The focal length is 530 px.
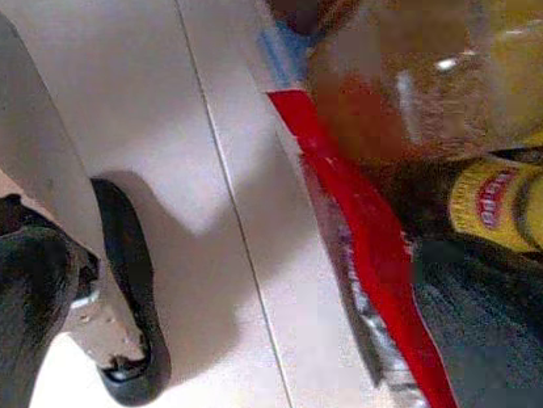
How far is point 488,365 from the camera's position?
8.1cm

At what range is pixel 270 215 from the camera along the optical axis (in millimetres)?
586

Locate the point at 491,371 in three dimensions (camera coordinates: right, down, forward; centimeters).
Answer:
(3.1, 2.4, 8.1)

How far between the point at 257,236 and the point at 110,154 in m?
0.183

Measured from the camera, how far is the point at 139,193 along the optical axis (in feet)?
1.852

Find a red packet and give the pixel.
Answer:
(370, 266)

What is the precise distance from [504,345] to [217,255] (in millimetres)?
515

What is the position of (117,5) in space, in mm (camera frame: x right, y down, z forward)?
(-163, -209, 542)

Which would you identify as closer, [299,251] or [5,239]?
[5,239]

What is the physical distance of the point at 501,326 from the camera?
7.7 cm

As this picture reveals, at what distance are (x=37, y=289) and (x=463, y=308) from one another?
6.7 cm

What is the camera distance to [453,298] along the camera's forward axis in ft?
0.289

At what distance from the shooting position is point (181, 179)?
1.869ft

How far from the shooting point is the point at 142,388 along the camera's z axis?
543 millimetres

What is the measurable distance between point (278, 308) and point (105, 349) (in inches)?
7.72

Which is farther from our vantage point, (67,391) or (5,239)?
(67,391)

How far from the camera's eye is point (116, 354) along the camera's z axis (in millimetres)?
508

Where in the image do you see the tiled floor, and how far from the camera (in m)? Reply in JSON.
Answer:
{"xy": [185, 81], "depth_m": 0.560}
